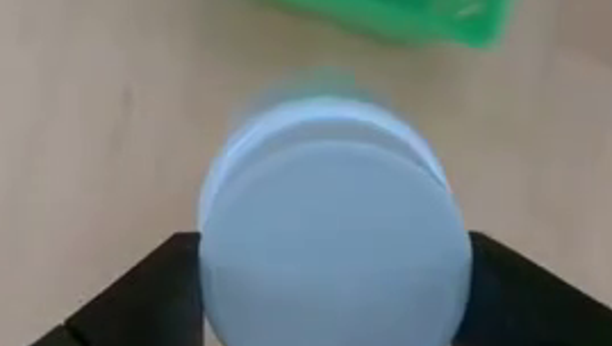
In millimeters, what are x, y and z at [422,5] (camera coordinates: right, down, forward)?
(47, -69, 305)

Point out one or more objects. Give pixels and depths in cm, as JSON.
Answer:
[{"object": "white pill bottle", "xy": [331, 274], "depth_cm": 9.2}]

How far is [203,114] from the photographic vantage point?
28.2cm

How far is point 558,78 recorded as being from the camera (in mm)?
317

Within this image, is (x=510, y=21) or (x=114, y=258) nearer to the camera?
(x=114, y=258)

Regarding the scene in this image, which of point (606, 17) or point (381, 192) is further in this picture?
point (606, 17)

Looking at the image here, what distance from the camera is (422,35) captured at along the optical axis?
0.279m

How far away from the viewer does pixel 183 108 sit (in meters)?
0.281

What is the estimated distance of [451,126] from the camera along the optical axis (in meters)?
0.305

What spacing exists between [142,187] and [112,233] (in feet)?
0.066

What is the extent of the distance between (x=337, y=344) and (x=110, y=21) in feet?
0.707

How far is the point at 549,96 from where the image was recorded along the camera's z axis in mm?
316

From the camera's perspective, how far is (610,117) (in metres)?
0.321

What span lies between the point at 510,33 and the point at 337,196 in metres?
0.246

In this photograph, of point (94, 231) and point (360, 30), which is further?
point (360, 30)

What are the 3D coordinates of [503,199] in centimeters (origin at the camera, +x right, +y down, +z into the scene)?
(7.9, 1.0, 30.7)

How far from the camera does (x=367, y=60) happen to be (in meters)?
0.299

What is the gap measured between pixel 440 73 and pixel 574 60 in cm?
6.0
